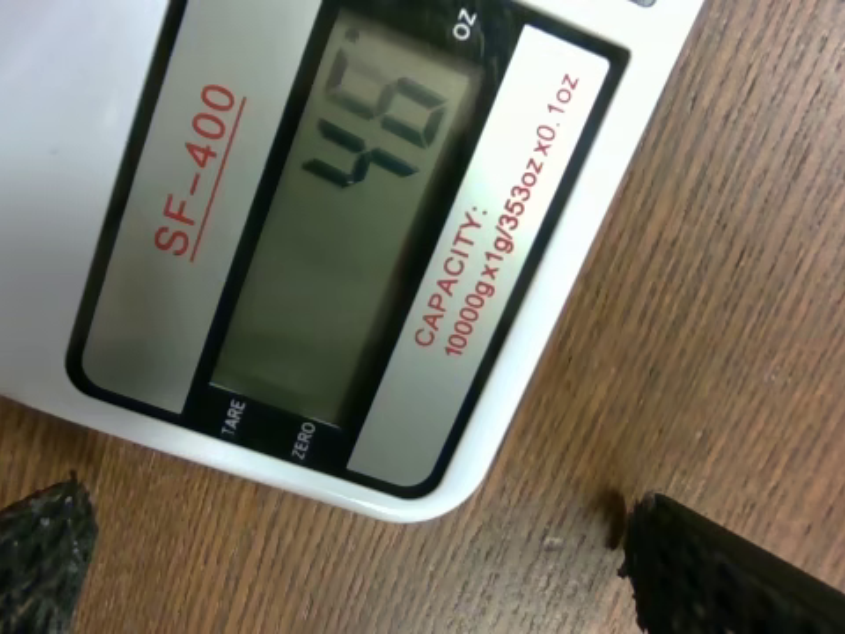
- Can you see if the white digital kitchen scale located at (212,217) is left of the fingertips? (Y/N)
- Y
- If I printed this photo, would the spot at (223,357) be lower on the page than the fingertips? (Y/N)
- N
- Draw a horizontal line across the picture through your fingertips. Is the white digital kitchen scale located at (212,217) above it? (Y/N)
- Y
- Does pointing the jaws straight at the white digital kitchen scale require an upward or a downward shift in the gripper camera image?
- up
